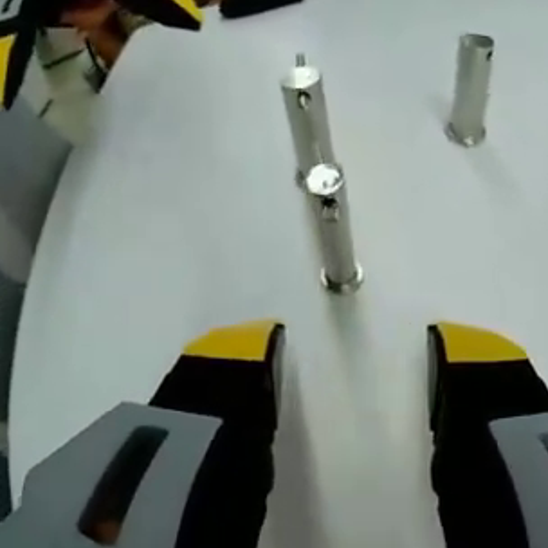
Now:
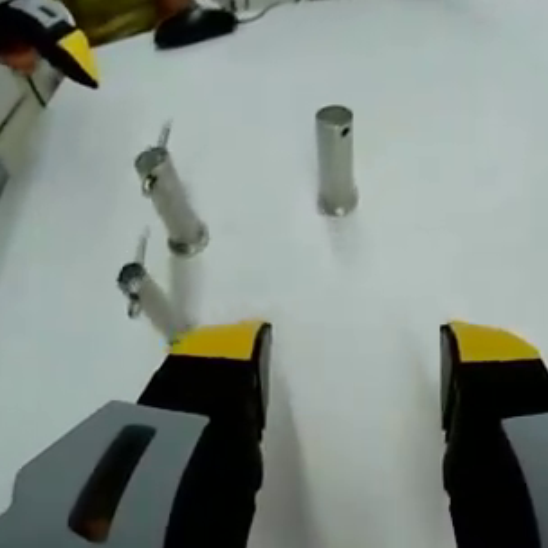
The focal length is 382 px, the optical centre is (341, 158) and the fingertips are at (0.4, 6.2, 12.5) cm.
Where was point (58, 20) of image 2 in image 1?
out of view
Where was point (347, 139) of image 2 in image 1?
[488, 64]
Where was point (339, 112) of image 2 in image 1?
[478, 38]
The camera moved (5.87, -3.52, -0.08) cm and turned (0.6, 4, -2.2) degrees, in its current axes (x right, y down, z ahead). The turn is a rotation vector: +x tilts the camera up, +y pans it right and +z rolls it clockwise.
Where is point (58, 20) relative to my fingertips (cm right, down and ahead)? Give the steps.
In image 1: out of view, so can't triangulate
Depth by eye ≈ 20.2 cm
Right of the camera ≈ -20.0 cm
Down from the camera ≈ -9.7 cm
Offset = (right, down, depth) − fingertips = (-20.0, -9.7, 20.2) − (0.4, 6.2, 12.5) = (-20.4, -15.9, 7.7) cm
Between the fingers? no
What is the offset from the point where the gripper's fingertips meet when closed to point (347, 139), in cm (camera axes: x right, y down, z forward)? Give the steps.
In image 1: (488, 64)
Lens distortion: too large to triangulate
Depth by eye ≈ 19.5 cm
Right of the camera = (x − centre x) × depth / focal length = (347 − 341) × 19.5 / 382 = 0.3 cm
Down from the camera = (y − centre y) × depth / focal length = (139 − 158) × 19.5 / 382 = -1.0 cm
Offset = (right, down, depth) − fingertips = (0.3, -1.0, 19.5) − (0.4, 6.2, 12.5) = (-0.1, -7.2, 7.0) cm
Between the fingers? no
